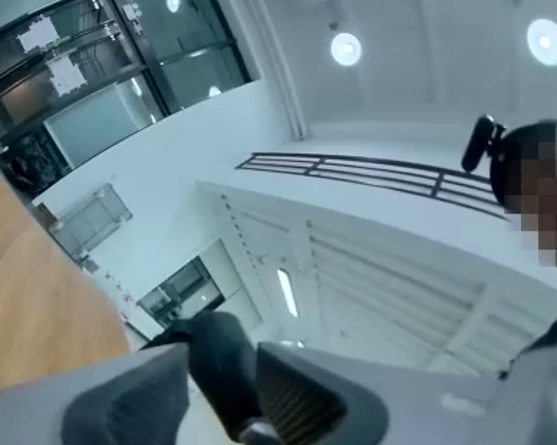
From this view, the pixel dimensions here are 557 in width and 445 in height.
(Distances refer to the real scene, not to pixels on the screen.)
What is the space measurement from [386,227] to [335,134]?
2829 mm

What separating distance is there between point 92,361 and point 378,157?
3.233 metres

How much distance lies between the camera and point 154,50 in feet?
8.115

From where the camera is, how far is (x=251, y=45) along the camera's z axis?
3268 millimetres

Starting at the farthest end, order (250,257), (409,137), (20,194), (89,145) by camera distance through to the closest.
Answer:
(250,257) > (409,137) > (89,145) > (20,194)

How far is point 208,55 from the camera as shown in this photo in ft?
10.254

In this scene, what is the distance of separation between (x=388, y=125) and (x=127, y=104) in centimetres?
389.9

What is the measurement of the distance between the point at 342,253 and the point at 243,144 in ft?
8.117

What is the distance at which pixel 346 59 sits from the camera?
303.0 cm

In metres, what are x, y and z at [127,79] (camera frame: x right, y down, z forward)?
(-2.046, -2.183, 2.366)

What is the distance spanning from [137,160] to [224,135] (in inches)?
57.78

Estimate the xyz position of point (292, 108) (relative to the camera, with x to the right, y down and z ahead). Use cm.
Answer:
(32.8, -215.1, 398.9)

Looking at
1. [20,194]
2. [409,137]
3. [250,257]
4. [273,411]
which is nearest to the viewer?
[273,411]

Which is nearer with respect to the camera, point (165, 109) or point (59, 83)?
point (59, 83)

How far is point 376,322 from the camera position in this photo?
8.210 feet

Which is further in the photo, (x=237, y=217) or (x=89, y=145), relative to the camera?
(x=237, y=217)

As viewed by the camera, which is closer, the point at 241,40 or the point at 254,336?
the point at 241,40

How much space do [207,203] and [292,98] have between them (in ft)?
8.113

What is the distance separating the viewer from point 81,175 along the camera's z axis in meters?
2.014

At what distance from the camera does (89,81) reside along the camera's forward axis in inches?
77.70

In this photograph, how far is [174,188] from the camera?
9.723 ft

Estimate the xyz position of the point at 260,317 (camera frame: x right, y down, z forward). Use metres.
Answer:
(-0.378, 2.427, 5.241)

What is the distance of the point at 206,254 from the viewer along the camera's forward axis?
3.923m
